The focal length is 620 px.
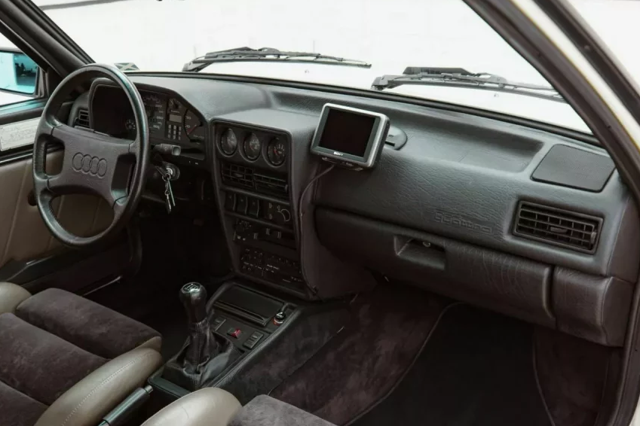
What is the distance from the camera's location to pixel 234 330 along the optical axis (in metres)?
2.27

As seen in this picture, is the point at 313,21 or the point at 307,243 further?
the point at 313,21

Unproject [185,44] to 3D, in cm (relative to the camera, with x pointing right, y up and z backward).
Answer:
(-144, 180, -660)

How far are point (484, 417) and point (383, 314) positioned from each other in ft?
1.84

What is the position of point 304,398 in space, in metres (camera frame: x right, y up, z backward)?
(-0.06, -0.68, -2.29)

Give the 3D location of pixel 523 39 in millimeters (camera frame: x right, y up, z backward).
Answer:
(332, 284, -1029)

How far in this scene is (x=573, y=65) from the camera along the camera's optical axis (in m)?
1.14

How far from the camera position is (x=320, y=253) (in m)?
2.33

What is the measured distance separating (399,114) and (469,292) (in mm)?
642

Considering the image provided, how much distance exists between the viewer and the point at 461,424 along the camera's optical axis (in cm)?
224

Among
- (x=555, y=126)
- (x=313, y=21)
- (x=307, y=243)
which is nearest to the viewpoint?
(x=555, y=126)

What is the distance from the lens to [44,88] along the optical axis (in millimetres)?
2663

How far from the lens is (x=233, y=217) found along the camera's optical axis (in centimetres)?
239

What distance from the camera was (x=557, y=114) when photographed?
1.92 m

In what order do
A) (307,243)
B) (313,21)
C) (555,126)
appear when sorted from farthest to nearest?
(313,21) → (307,243) → (555,126)

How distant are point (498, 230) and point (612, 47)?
72cm

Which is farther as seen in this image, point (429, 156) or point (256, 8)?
point (256, 8)

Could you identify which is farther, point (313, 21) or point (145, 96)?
point (313, 21)

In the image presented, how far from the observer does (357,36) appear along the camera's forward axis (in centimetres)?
383

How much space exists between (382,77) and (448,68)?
0.26 metres

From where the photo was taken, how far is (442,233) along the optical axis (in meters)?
1.93

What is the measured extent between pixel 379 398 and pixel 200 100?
1.31 m

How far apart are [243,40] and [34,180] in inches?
85.7
